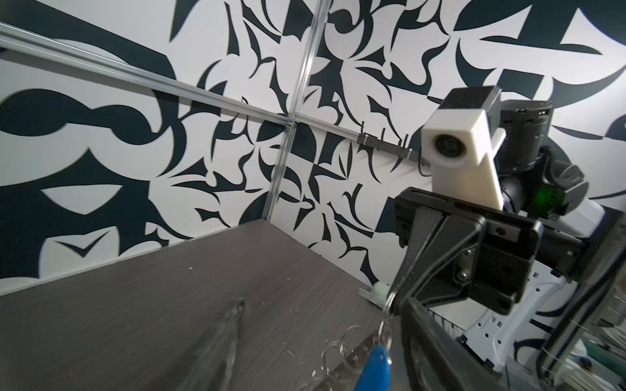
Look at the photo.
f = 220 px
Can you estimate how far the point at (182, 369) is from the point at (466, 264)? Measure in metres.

0.182m.

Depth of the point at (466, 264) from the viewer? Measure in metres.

0.165m.

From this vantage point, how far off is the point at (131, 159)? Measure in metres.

0.507m.

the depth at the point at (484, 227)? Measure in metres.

0.157m.

